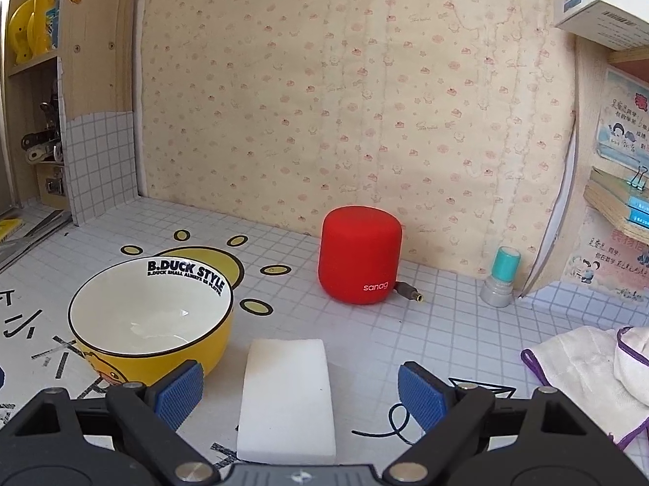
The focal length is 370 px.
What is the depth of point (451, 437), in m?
0.066
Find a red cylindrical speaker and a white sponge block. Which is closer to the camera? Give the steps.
Red cylindrical speaker: pixel (360, 237), depth: about 31.9 cm
White sponge block: pixel (287, 422), depth: about 21.4 cm
Comparison: 21.4 < 31.9
Answer: white sponge block
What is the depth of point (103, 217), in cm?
48.9
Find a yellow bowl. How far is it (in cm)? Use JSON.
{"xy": [143, 316], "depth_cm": 27.0}
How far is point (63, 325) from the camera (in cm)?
28.7
